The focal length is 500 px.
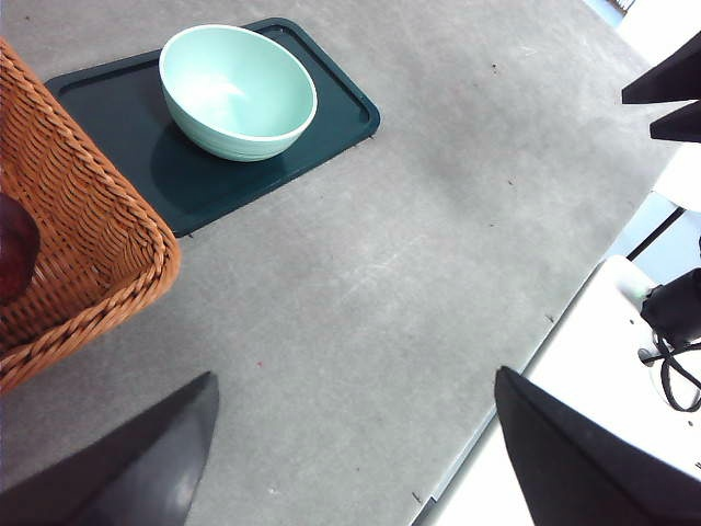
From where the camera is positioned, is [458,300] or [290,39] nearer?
[458,300]

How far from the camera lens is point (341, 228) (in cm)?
43.2

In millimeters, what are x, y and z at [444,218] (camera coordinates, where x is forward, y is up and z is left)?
(486, 44, -83)

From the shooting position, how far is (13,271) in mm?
262

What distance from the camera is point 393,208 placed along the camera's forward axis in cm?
46.7

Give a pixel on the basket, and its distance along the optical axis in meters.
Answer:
(77,242), 0.329 meters

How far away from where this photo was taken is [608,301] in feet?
1.70

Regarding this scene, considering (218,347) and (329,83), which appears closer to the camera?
(218,347)

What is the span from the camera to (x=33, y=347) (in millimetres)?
243

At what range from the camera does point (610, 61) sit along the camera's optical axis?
79.6 cm

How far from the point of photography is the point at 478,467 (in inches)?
14.76

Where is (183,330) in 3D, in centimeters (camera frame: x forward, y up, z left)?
(33.9, -4.5, 11.9)

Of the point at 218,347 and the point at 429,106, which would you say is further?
the point at 429,106

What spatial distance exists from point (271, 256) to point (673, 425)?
1.330 feet

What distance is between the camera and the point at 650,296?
0.53 metres

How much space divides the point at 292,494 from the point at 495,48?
61.3 centimetres

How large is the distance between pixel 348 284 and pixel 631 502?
0.34 m

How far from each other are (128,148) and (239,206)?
9.4 cm
